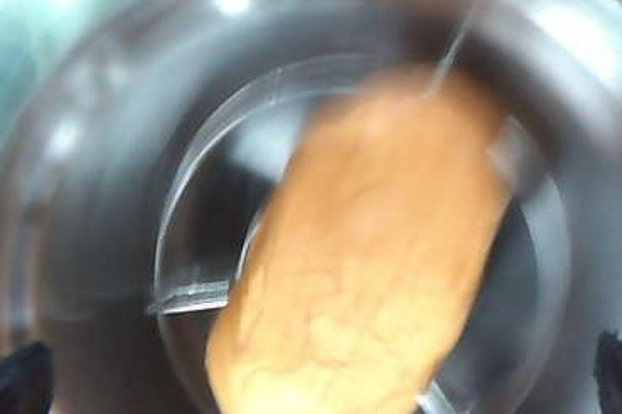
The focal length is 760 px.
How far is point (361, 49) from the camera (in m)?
0.225
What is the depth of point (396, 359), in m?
0.190
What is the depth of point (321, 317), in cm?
19.0
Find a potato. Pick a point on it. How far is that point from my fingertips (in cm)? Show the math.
Where the fingertips would meet: pixel (329, 364), depth ≈ 12.3 cm
Potato: pixel (349, 303), depth ≈ 18.9 cm
Ahead = object depth - fingertip depth = 18.9 - 12.3 = 6.6 cm
Right of the fingertips ≈ 0.6 cm
Down from the fingertips ≈ 0.1 cm
Straight-line distance = √(ahead² + right² + down²) = √(6.6² + 0.6² + 0.1²) = 6.6 cm
